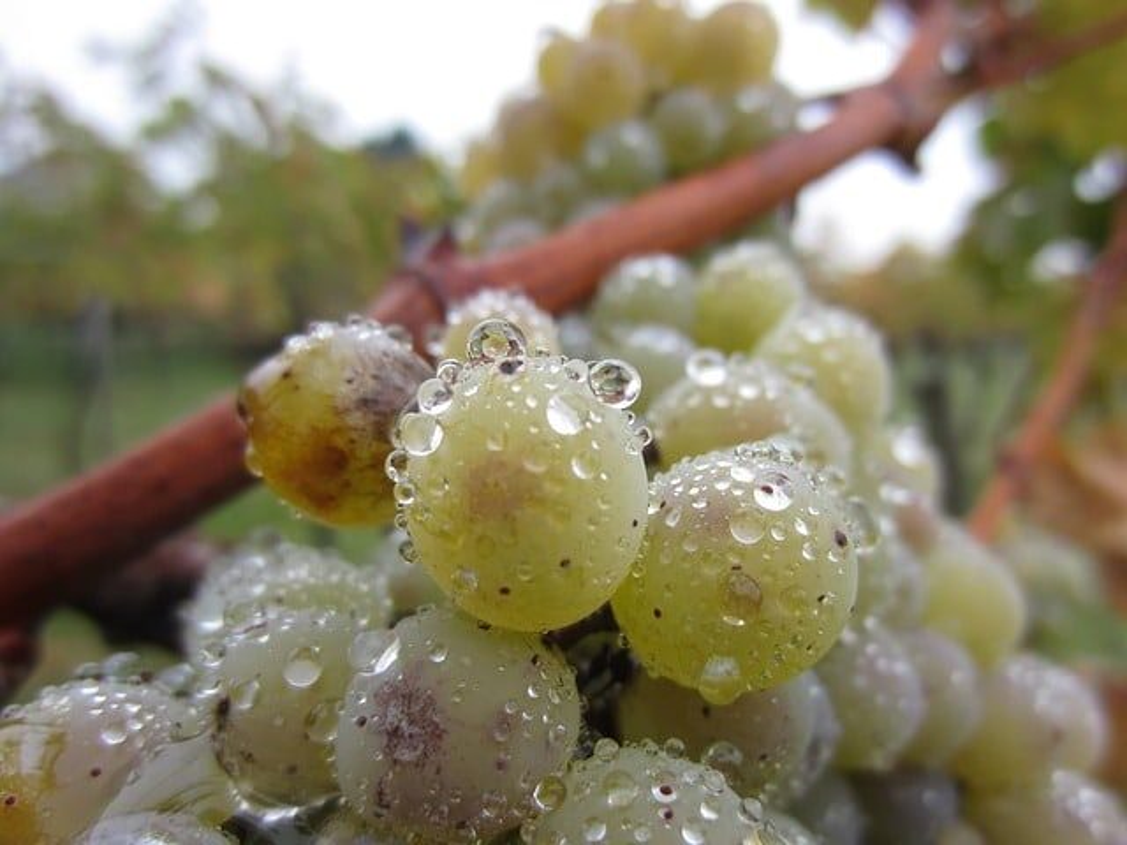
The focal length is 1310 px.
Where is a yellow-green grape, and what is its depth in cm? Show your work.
Pixel: (522, 483)
Edge pixels: (504, 321), (539, 627)
Size in pixels = sqrt((539 - 504)**2 + (627 - 321)**2) = 308 px
Actual size ~ 1.7 cm
Depth = focal length * actual size / size in pixels = 1310 * 1.7 / 308 = 7.2 cm
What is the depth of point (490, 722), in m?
0.07
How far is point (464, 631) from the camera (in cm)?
7.3
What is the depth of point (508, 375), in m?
0.07
